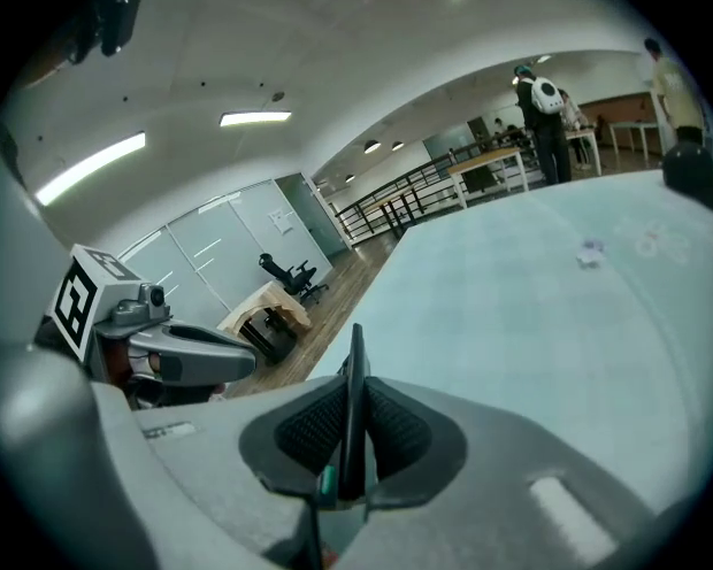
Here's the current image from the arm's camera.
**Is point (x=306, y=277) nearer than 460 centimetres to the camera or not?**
yes

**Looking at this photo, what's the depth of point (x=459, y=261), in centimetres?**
approximately 31.0 centimetres

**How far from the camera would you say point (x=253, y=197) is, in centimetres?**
approximately 270.1 centimetres

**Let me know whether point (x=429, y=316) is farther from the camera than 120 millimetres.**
yes

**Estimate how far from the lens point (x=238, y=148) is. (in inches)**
approximately 97.4 inches

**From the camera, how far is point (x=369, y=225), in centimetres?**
approximately 403.7 centimetres

